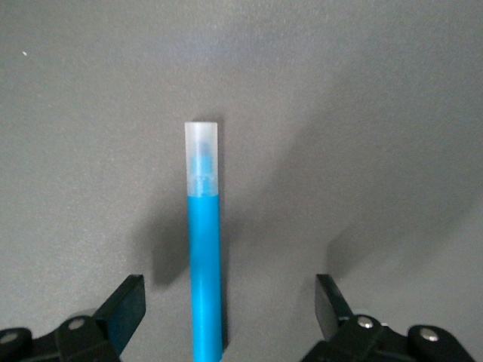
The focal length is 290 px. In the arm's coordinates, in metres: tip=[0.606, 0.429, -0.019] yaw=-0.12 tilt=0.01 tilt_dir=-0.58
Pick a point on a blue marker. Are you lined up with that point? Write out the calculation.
Blue marker: pixel (200, 133)
Going straight down, the gripper lands at: (224, 288)
Gap right in the picture: about -0.008 m
Gap up in the picture: about 0.086 m
Picture right, in the arm's axes = (cos(yaw), sin(yaw)) = (cos(-0.12), sin(-0.12)) = (0.993, -0.120)
Picture up, in the arm's axes = (-sin(yaw), cos(yaw)) = (0.120, 0.993)
Move = gap right * picture right + gap up * picture up = -0.008 * (0.993, -0.120) + 0.086 * (0.120, 0.993) = (0.002, 0.086) m
Goal = tip + move = (0.606, 0.429) + (0.002, 0.086) = (0.608, 0.515) m
Length of the move = sqrt(0.002^2 + 0.086^2) = 0.086 m
Lined up (within 0.02 m)? 0.086 >= 0.02, so no
